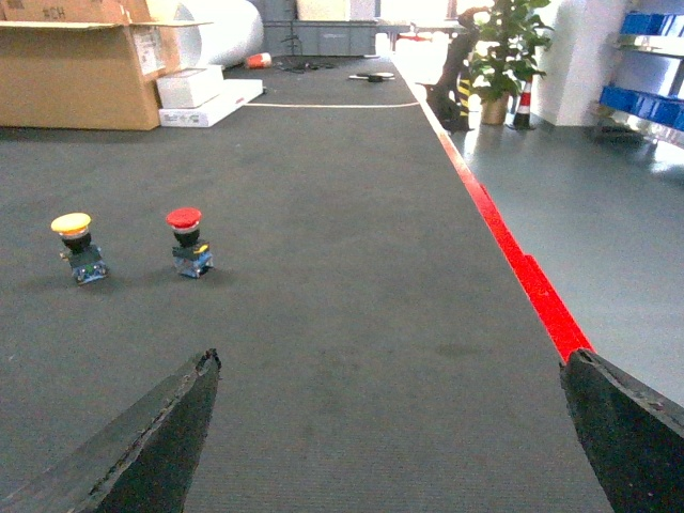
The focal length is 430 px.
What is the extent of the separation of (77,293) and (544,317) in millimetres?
529

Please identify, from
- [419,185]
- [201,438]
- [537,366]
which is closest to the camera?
[201,438]

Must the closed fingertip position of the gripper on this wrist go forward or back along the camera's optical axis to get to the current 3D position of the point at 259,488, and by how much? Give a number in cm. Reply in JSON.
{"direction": "forward", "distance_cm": 19.7}

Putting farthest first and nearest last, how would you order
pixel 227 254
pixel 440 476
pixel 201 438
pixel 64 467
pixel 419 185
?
pixel 419 185, pixel 227 254, pixel 440 476, pixel 201 438, pixel 64 467

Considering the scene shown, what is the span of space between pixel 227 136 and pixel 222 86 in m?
0.382

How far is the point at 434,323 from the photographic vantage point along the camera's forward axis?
0.453 m

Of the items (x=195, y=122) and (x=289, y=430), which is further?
(x=195, y=122)

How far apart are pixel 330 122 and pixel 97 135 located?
613mm

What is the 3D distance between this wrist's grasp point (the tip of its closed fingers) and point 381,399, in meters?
0.279

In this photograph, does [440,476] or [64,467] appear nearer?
[64,467]

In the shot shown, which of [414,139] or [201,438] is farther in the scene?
[414,139]

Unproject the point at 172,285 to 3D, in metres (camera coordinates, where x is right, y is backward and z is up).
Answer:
(-0.208, -0.507, -0.023)

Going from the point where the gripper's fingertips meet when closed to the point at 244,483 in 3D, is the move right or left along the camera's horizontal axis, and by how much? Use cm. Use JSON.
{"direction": "left", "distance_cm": 8.2}

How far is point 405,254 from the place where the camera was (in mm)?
584

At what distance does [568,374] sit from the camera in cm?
10.4

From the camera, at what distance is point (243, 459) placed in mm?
317

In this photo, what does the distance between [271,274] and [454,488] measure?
0.325 meters

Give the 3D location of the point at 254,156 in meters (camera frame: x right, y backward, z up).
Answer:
(-0.209, -0.954, 0.246)

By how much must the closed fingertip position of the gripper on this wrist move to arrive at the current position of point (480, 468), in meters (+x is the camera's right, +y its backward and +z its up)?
(0.087, -0.211, -0.125)

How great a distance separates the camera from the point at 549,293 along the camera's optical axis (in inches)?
20.13

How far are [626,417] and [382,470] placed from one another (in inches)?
10.33

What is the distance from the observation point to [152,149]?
100.1 centimetres

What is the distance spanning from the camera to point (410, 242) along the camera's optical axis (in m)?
0.617

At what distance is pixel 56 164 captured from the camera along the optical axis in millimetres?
908

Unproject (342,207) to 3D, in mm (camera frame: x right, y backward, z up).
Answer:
(-10, -720, 99)

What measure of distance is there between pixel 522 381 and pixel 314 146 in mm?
782

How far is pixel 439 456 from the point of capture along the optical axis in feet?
1.050
